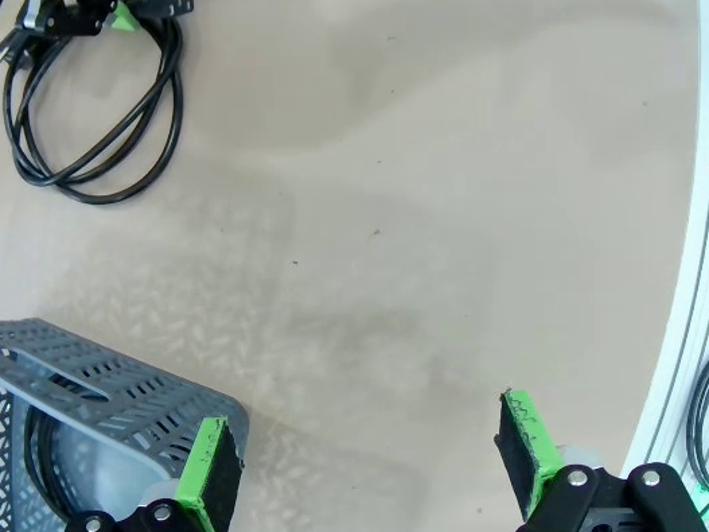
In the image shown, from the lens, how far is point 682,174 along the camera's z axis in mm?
279

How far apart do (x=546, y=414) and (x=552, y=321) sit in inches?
2.43

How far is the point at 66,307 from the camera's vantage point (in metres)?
0.32

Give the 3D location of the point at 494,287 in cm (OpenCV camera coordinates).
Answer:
(8.6, 1.3, 29.2)

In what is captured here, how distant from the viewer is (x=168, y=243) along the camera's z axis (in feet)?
1.01

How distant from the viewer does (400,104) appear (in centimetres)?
29.4

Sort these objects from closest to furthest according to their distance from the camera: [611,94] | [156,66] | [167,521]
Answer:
1. [167,521]
2. [611,94]
3. [156,66]

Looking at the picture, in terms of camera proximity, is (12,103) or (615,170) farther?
(12,103)

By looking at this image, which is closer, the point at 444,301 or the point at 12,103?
the point at 444,301

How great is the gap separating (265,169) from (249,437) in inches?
6.93

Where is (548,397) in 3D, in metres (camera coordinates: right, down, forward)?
(0.125, 0.085, 0.290)

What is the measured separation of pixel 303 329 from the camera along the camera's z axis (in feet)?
0.99

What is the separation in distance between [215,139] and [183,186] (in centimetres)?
3.8

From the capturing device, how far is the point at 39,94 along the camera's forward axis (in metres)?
0.32

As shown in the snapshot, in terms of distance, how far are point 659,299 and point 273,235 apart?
26.0cm

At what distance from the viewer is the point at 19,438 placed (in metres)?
0.32

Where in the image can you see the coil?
(94, 119)

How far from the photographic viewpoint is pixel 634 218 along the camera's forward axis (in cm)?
28.3
